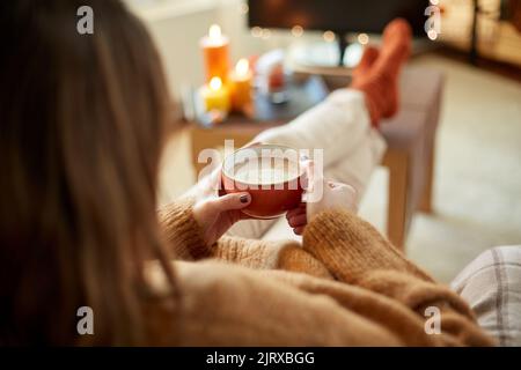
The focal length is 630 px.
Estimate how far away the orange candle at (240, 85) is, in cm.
158.1
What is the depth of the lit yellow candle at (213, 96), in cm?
157.1
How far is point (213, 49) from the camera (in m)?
1.650
